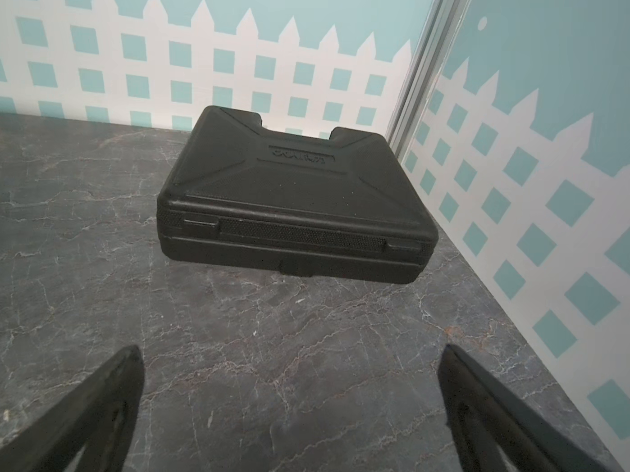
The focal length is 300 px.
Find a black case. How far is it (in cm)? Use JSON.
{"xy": [288, 188], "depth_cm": 25.9}
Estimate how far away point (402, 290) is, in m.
0.281
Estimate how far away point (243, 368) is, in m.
0.202
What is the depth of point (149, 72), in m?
0.436
